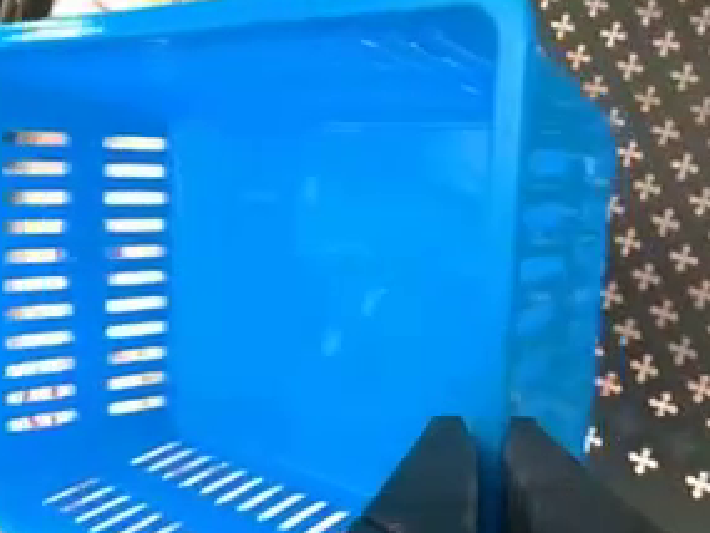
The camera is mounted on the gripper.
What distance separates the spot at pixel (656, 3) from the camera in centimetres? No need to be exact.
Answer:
23 cm.
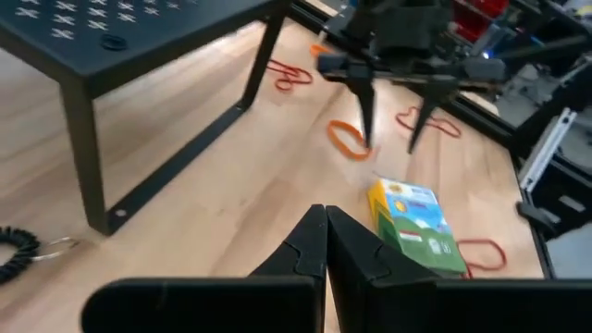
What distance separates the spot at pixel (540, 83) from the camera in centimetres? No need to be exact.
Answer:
374 cm.
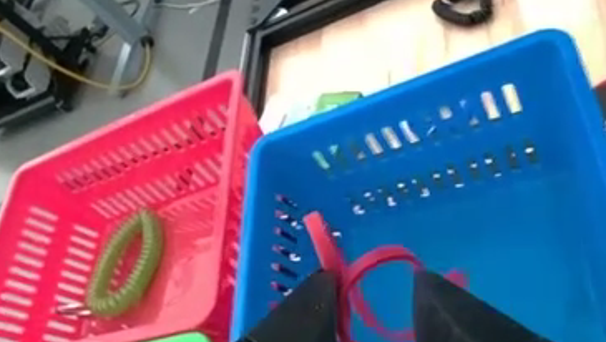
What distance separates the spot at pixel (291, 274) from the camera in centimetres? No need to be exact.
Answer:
19 cm.
